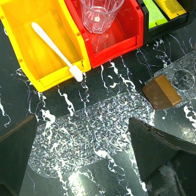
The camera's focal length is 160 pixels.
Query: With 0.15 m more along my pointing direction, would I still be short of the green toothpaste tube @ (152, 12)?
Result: Yes.
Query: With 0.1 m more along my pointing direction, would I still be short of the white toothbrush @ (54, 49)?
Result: Yes.
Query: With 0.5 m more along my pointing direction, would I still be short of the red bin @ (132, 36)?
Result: No.
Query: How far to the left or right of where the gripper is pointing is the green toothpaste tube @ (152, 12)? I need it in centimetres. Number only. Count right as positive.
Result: 14.4
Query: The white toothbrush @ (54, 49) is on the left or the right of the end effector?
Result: left
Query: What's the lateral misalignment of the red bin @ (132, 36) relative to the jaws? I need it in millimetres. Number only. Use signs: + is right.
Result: 100
